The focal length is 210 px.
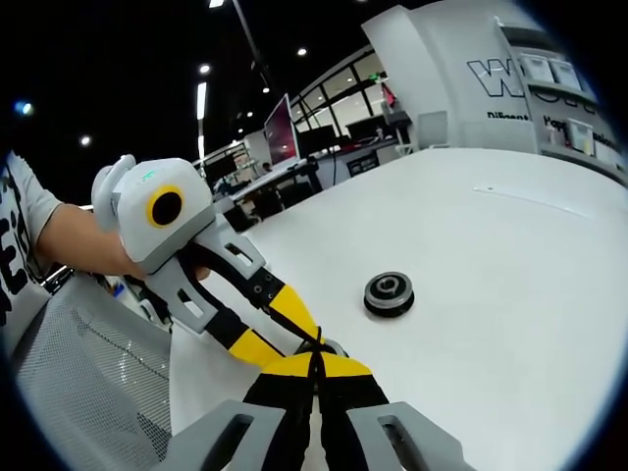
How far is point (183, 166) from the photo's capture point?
10.7 centimetres

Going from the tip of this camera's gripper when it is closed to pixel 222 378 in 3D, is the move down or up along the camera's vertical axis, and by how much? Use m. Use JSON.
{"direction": "down", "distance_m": 0.058}

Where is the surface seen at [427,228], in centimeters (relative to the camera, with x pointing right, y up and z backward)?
(15.4, 3.1, -25.8)

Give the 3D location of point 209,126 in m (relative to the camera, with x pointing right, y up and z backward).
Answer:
(-2.303, 2.699, -3.480)

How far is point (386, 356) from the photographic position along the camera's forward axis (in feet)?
0.43

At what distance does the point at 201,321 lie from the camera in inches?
4.52

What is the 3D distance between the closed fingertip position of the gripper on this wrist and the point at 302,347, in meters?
0.02

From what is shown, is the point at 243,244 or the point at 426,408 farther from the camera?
the point at 243,244

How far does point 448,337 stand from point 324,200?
0.48 m

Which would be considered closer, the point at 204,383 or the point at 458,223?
the point at 204,383

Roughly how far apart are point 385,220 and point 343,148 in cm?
214.9

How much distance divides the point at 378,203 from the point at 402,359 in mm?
331

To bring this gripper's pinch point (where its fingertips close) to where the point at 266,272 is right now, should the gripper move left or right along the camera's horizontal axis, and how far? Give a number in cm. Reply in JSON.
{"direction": "left", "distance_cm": 3.9}

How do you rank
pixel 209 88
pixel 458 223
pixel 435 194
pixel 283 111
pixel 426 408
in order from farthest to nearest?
pixel 209 88, pixel 283 111, pixel 435 194, pixel 458 223, pixel 426 408

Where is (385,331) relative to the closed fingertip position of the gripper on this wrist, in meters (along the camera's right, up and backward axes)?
(0.051, -0.003, -0.026)

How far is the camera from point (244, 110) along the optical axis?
3605 mm

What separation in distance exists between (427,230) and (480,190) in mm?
192

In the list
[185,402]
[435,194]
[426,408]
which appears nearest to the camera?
[426,408]

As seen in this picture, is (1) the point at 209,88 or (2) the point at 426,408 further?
(1) the point at 209,88

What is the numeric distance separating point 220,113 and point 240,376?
4.65m

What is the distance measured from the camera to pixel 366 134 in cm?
272.0

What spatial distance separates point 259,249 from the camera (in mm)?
404

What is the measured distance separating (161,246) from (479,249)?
0.968 feet

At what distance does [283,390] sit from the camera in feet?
0.21

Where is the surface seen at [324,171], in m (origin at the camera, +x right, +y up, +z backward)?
(0.084, 0.800, -1.988)

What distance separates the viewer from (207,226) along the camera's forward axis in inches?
6.00

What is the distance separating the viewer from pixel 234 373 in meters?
0.16
